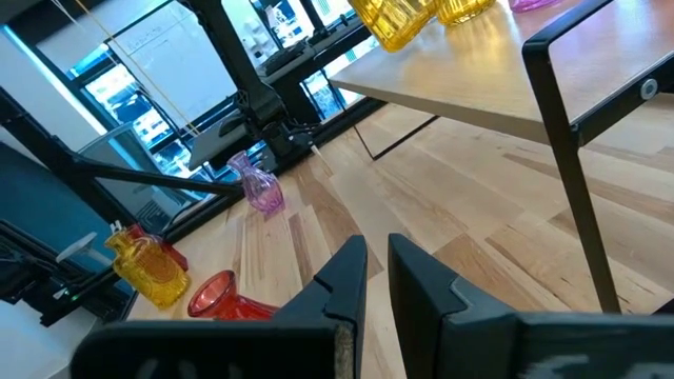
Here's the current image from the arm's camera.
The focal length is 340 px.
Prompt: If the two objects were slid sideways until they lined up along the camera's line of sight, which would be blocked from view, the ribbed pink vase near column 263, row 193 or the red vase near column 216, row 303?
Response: the ribbed pink vase

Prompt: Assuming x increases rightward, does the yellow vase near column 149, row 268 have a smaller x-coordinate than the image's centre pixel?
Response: yes

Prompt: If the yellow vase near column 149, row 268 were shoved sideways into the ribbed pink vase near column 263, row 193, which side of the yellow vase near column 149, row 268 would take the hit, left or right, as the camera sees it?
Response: right

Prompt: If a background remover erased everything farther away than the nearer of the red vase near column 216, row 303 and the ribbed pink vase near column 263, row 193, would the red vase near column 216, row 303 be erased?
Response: no

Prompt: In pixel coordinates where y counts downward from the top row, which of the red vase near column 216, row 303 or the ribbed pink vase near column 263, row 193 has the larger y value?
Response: the red vase

